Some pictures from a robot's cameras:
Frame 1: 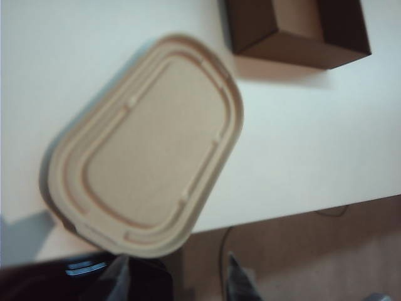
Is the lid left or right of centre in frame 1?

Left.

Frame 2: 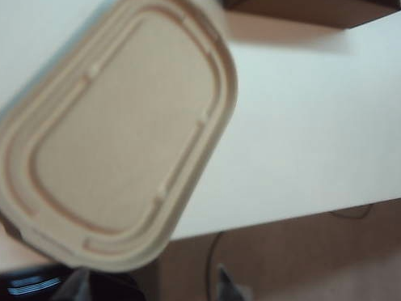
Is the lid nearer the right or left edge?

Left.

